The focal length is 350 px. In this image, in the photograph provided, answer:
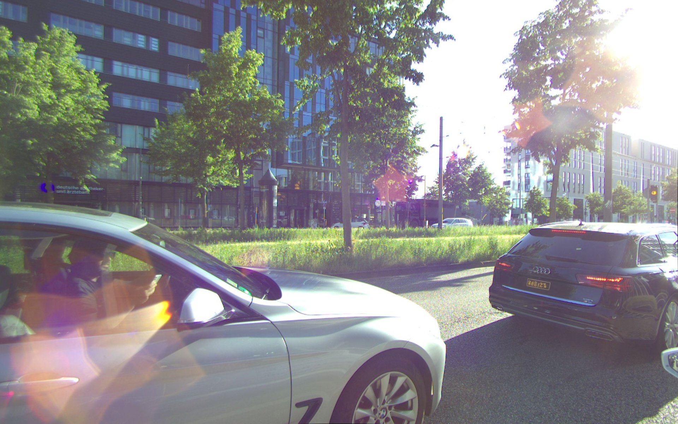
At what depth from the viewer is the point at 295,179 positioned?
2106 inches

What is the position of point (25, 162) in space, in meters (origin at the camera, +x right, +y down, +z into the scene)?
(-20.09, -3.19, 22.12)

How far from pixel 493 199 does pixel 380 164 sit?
1254 inches

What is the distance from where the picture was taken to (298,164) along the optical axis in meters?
47.2

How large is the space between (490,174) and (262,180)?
62.3 feet

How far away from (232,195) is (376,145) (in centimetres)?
2657

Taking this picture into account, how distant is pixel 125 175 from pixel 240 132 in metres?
26.7

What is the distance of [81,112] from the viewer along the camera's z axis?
75.1ft

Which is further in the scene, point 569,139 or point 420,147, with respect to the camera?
point 420,147

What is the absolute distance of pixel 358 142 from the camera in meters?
21.3

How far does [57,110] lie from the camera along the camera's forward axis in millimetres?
21418

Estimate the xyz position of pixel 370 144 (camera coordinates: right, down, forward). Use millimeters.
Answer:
(1837, -4218, 21773)

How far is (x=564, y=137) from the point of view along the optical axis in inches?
534

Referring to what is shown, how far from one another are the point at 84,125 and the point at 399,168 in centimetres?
2115

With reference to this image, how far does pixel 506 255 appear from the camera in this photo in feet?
15.5

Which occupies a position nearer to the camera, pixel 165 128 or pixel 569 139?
pixel 569 139

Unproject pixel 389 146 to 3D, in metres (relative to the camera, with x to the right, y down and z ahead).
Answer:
(3.14, -4.30, 22.68)

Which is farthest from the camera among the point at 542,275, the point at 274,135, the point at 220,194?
the point at 220,194

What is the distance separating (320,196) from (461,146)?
20273 mm

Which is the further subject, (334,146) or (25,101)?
(25,101)

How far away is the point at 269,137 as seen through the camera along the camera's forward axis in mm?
19336

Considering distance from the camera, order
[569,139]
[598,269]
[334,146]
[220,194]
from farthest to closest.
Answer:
[220,194] > [569,139] > [334,146] > [598,269]

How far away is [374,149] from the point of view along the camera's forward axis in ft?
70.8
